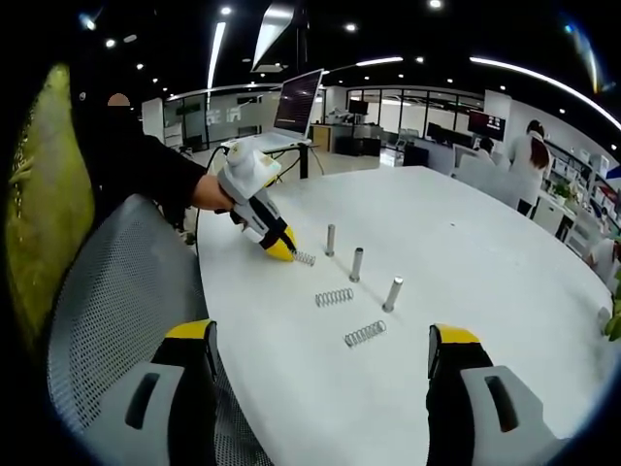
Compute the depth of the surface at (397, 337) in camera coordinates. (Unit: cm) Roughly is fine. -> 23 centimetres, roughly.
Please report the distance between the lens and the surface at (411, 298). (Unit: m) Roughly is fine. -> About 0.28 metres from the camera.
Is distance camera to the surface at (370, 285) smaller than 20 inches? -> Yes.
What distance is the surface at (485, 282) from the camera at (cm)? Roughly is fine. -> 30 centimetres from the camera.
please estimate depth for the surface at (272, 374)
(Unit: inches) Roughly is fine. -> Close to 7 inches.
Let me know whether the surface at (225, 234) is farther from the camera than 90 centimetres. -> No.
